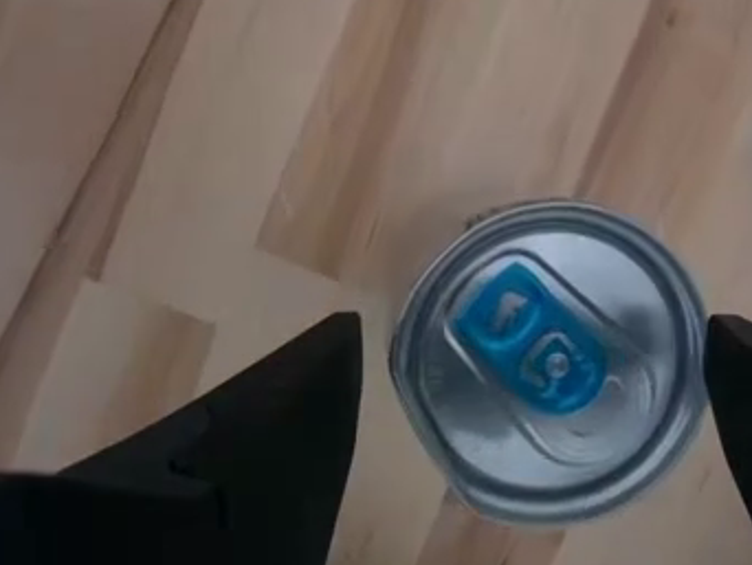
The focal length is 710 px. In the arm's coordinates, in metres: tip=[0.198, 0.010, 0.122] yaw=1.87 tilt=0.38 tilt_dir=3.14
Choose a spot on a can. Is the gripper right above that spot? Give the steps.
Can: pixel (550, 328)
Where the gripper would land: (535, 341)
Offset right in the image ≈ 0.003 m
Offset up in the image ≈ 0.001 m
Image right, in the arm's axes = (cos(yaw), sin(yaw)) = (cos(1.87), sin(1.87)) = (-0.295, 0.956)
Image up, in the arm's axes = (-sin(yaw), cos(yaw)) = (-0.956, -0.295)
Move = offset right × image right + offset up × image up = 0.003 × (-0.295, 0.956) + 0.001 × (-0.956, -0.295) = (-0.002, 0.003) m
Goal = tip + move = (0.198, 0.010) + (-0.002, 0.003) = (0.196, 0.013) m
Length of the move = √((-0.002)² + 0.003²) = 0.004 m
Lined up (within 0.02 m)? 0.004 < 0.02, so yes
